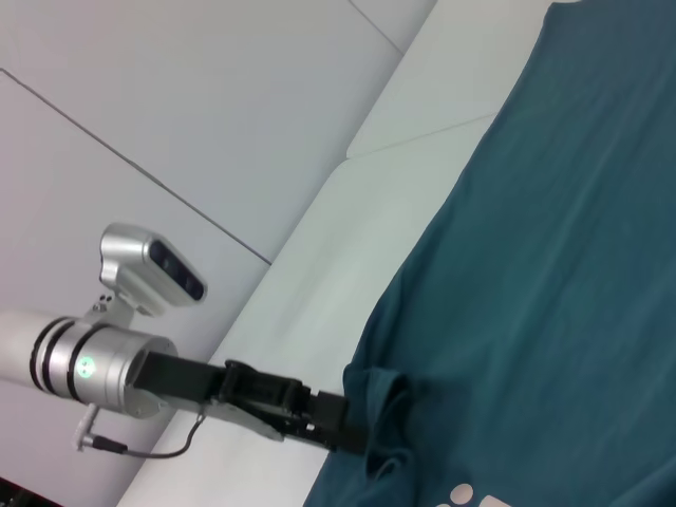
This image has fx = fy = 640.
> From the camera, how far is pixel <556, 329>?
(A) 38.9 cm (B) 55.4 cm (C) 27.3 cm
A
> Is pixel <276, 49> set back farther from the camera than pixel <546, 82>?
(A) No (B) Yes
B
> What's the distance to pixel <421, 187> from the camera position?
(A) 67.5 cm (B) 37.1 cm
A
